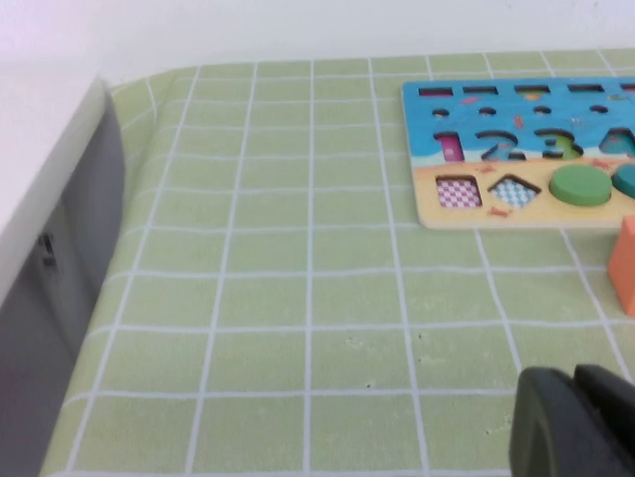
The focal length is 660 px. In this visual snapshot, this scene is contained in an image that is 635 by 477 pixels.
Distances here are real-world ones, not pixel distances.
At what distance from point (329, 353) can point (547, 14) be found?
0.392m

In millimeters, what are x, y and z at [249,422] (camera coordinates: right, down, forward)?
(-29, 77, 277)

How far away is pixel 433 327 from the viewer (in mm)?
317

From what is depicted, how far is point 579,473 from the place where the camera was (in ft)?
0.260

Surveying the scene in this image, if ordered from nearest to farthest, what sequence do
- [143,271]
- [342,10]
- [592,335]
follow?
[592,335] → [143,271] → [342,10]

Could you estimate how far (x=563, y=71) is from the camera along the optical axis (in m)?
0.530

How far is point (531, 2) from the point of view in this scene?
549 mm

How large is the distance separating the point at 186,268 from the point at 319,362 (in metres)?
0.098

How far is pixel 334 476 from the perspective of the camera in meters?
0.256

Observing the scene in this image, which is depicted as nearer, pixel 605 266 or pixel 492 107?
pixel 605 266

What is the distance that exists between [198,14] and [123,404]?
374 mm

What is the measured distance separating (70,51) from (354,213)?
0.331 m

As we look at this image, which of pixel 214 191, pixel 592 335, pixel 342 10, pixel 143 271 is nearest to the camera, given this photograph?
pixel 592 335

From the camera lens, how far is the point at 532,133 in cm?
44.6

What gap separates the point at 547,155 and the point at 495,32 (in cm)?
18.2

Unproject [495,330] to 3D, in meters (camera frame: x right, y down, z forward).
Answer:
(0.084, 0.044, 0.314)

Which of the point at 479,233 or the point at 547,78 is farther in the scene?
the point at 547,78

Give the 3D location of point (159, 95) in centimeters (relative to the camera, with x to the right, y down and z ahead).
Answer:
(-13.4, -12.1, 56.1)

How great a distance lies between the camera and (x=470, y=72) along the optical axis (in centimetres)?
53.6

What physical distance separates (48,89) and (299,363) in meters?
0.355

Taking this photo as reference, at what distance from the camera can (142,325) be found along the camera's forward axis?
0.323m

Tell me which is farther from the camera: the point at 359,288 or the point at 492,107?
the point at 492,107

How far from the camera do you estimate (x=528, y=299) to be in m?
0.331
